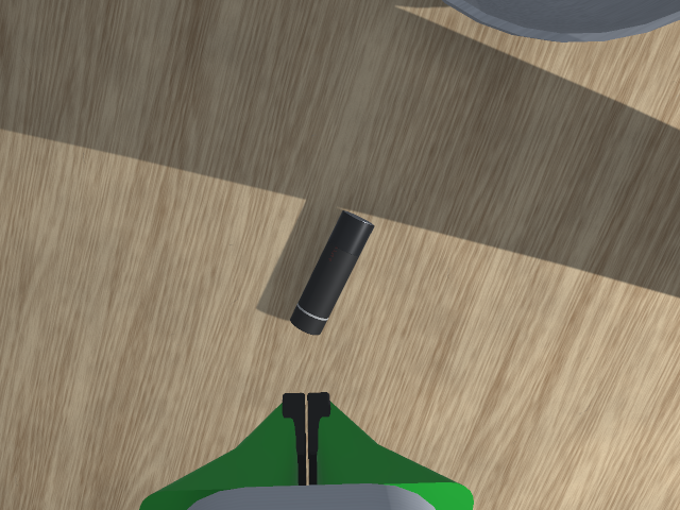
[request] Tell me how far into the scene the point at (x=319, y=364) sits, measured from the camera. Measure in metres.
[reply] Approx. 0.270 metres
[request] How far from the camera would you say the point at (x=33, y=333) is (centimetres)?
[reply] Approx. 26.7 centimetres
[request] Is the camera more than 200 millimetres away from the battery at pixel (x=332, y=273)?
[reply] Yes
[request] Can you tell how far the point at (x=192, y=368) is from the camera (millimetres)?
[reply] Approx. 271 millimetres
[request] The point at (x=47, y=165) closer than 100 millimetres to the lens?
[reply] No
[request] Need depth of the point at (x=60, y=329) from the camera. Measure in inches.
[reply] Approx. 10.5 inches
